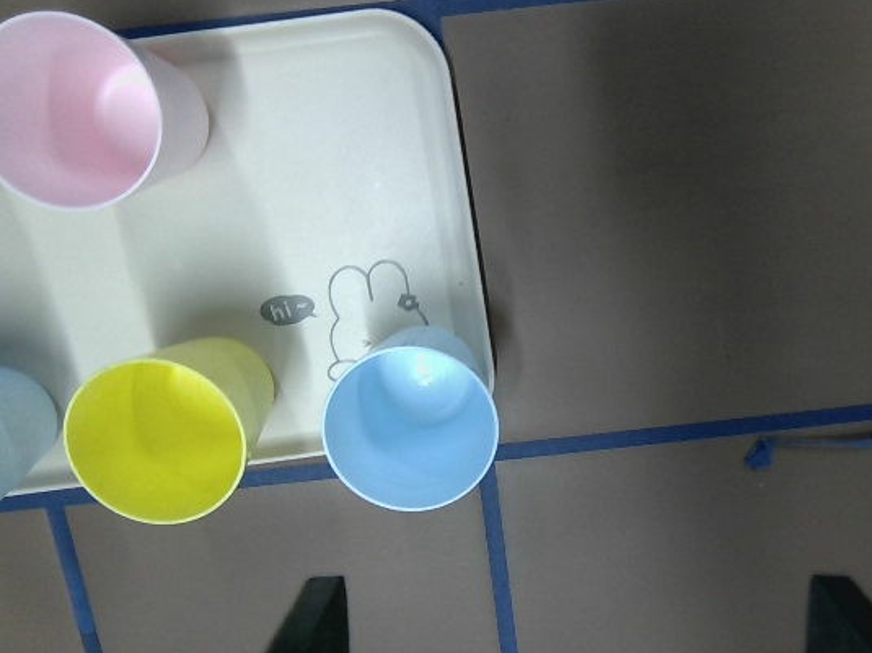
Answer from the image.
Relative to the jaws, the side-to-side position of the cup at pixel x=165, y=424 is 0.194 metres to the left.
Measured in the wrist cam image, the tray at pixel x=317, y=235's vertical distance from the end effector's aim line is 0.075 metres up.
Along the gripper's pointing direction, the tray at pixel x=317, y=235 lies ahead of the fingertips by 0.239 metres.
